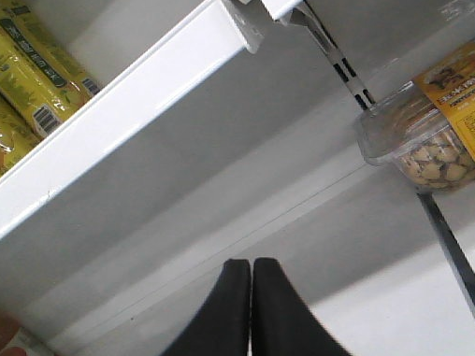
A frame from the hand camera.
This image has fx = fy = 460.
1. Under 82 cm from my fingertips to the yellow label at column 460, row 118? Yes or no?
yes
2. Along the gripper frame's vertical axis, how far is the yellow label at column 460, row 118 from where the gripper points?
down: 3.0 cm
